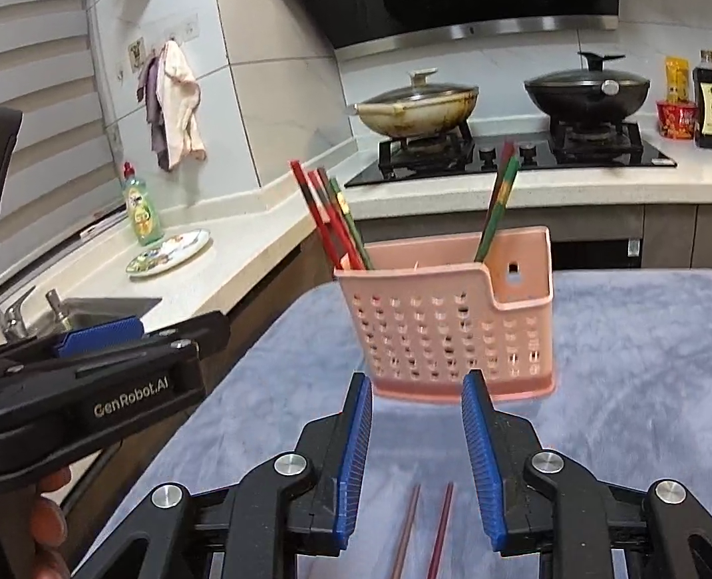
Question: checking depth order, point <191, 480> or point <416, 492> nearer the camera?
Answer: point <416, 492>

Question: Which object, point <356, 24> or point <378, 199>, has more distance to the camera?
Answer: point <356, 24>

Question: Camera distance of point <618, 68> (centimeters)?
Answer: 93.5

